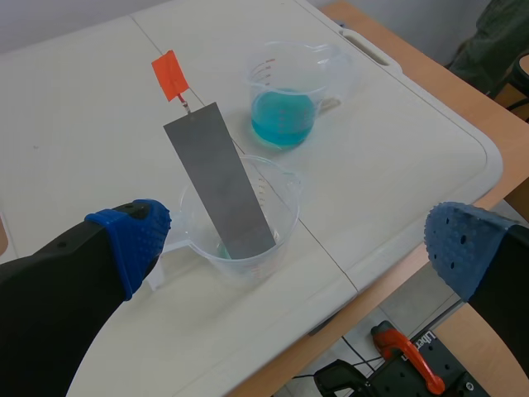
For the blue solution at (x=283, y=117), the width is 7.3 centimeters.
